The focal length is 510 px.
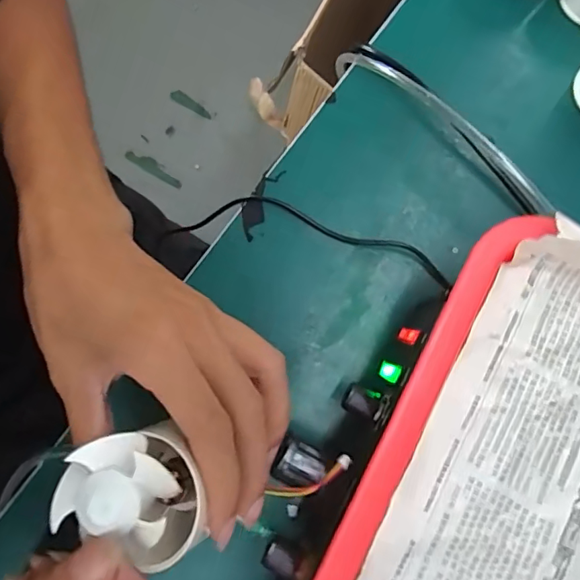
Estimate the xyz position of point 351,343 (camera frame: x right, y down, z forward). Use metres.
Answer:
(0.039, 0.032, 0.325)

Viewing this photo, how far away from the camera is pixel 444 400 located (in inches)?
9.38

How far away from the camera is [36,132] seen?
0.860ft

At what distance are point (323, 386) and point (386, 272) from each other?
0.276 feet

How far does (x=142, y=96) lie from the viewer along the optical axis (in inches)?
43.26

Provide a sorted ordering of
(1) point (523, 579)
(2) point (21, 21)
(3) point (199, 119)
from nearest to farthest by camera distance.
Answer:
1. (1) point (523, 579)
2. (2) point (21, 21)
3. (3) point (199, 119)

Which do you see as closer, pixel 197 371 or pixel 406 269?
pixel 197 371

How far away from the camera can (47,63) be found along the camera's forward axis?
282 millimetres

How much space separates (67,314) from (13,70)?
0.492 ft

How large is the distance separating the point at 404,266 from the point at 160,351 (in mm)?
185

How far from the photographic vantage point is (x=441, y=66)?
36.1 centimetres

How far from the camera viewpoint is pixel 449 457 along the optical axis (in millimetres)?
237

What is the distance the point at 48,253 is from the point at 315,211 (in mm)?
169

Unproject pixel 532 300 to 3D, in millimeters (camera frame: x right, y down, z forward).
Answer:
(117, 4, 245)

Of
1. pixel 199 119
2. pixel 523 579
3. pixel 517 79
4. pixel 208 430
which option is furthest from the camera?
pixel 199 119

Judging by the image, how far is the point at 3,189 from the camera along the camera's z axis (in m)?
0.397

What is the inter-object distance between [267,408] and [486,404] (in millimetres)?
101

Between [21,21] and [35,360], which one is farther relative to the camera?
[35,360]

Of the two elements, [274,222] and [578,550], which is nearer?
[578,550]

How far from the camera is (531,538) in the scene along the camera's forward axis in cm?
23.3

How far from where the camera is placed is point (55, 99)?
0.278 metres

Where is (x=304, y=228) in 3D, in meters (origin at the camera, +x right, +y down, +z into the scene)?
(0.010, -0.043, 0.337)

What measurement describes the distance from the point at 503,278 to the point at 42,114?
255 mm
